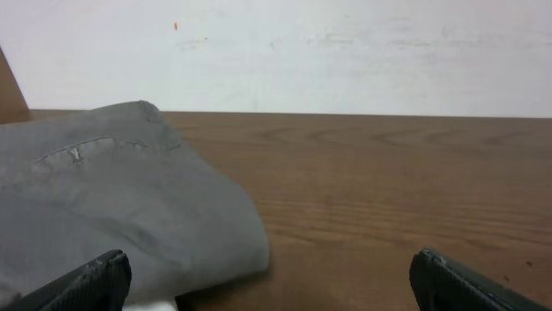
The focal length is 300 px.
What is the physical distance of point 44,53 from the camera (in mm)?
554

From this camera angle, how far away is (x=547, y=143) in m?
0.519

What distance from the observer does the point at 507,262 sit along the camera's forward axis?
299 mm

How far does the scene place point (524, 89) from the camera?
571 millimetres

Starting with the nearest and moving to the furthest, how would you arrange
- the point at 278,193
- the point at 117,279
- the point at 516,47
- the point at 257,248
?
the point at 117,279 < the point at 257,248 < the point at 278,193 < the point at 516,47

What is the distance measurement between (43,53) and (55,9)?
3.56 inches

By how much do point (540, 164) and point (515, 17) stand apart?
25.2 centimetres

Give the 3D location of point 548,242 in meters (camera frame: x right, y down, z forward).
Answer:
(0.294, 0.094, 0.323)

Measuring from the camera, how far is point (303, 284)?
0.273 metres

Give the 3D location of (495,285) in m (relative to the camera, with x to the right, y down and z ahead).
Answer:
(0.050, 0.030, 0.068)

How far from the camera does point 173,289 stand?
18.6cm

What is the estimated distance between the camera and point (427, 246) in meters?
0.315

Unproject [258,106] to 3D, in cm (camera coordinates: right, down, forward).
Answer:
(-3.4, -9.7, 59.9)

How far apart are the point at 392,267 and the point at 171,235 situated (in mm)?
215

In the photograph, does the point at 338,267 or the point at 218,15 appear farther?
the point at 218,15

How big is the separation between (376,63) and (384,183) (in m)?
0.252

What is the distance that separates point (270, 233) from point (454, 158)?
13.03 inches

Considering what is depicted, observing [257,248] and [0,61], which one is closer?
[257,248]

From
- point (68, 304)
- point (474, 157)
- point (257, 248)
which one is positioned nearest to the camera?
point (68, 304)

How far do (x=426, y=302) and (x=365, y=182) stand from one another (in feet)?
1.096

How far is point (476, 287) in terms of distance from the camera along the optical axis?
0.068 metres

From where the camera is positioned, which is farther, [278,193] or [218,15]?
[218,15]

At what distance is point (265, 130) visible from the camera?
0.545m
